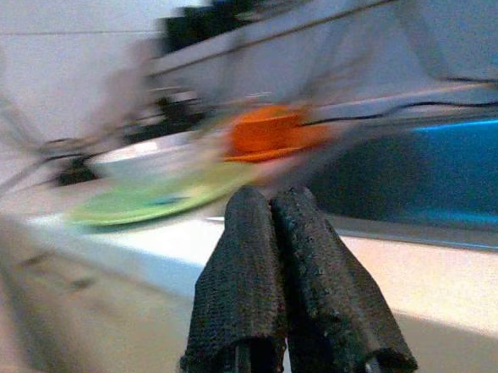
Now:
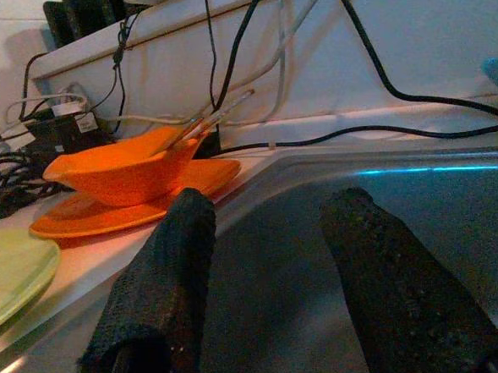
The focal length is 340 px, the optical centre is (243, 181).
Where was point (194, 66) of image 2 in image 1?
[290, 63]
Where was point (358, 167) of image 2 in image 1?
[415, 124]
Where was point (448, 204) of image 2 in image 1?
[474, 143]
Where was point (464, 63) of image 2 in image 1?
[488, 56]
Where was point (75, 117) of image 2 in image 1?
[191, 102]
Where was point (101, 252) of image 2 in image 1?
[263, 165]
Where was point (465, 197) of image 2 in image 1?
[485, 138]
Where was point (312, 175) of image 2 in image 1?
[383, 130]
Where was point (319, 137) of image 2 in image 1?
[382, 111]
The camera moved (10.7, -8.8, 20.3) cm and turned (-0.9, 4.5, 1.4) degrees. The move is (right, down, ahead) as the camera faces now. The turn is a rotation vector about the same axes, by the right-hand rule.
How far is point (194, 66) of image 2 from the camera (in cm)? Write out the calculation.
Same point in image 1: (290, 63)
Lens distortion: small
Corrected for the turn = (290, 63) rotated by (0.9, -4.5, -1.4) degrees = (260, 57)
Parallax in x = 260 - 194 = 66 px
Pixels from centre = 260 - 243 = 17 px
Depth = (focal length × move right - pixels from centre × move ahead) / parallax = (340 × 10.7 - 17 × 20.3) / 66 = (3638 - 345.1) / 66 = 3292.9 / 66 = 49.9 cm
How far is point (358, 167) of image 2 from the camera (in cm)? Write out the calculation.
Same point in image 1: (415, 124)
Lens distortion: small
Corrected for the turn = (415, 124) rotated by (0.9, -4.5, -1.4) degrees = (382, 117)
Parallax in y = 117 - 167 = -50 px
Pixels from centre = 117 - 181 = -64 px
Depth = (focal length × move down - pixels from centre × move ahead) / parallax = (340 × (-8.8) - (-64) × 20.3) / (-50) = (-2992 - (-1299.2)) / (-50) = -1692.8 / (-50) = 33.9 cm
